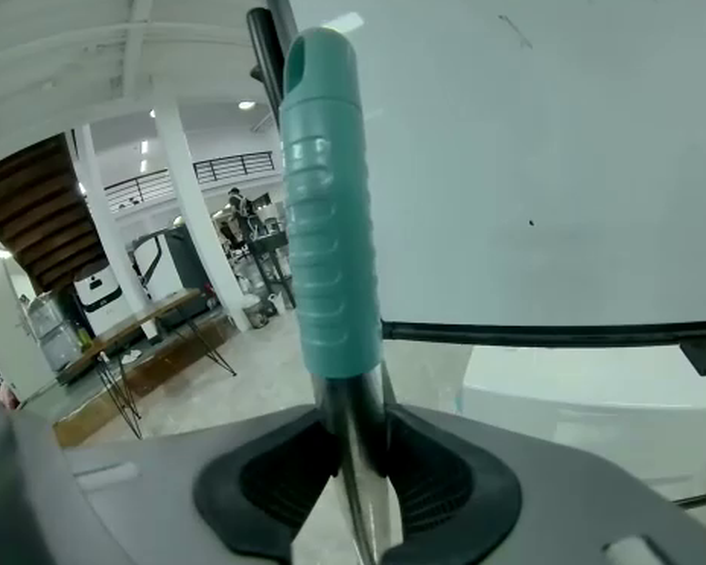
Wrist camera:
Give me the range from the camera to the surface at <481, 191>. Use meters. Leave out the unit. 0.124
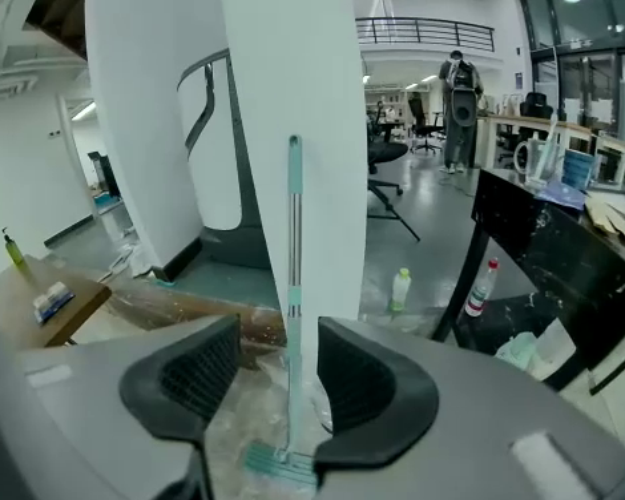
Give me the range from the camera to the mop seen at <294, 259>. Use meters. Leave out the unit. 0.344
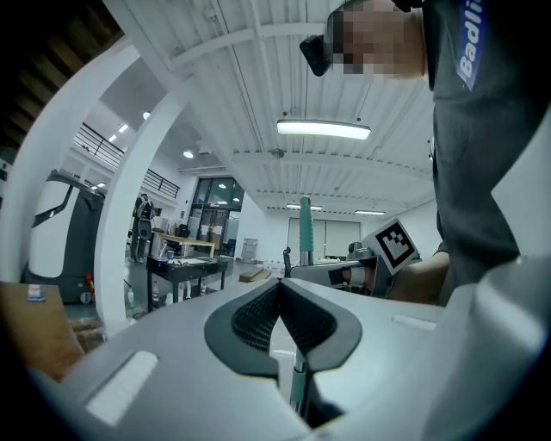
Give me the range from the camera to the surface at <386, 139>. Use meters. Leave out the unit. 1.511
